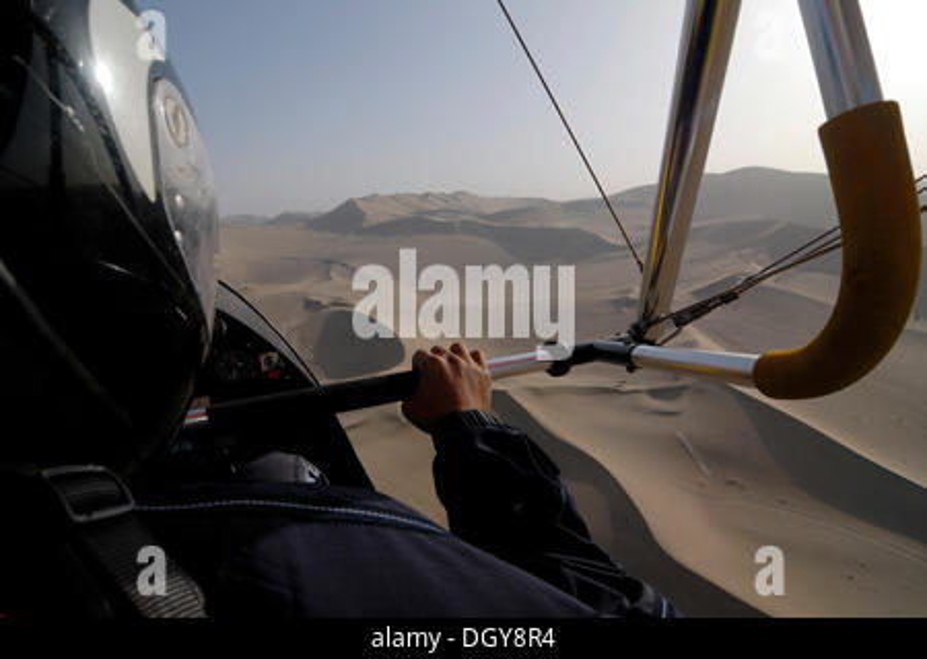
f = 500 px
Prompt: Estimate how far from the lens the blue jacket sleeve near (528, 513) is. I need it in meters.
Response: From the viewpoint of this photo, the blue jacket sleeve near (528, 513) is 0.452 m away.

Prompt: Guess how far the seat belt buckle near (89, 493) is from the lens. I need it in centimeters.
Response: Relative to the camera, the seat belt buckle near (89, 493) sits at a depth of 32.9 cm.

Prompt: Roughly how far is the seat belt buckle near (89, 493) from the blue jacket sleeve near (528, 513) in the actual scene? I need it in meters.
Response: Taking depth into account, the seat belt buckle near (89, 493) and the blue jacket sleeve near (528, 513) are 0.332 m apart.

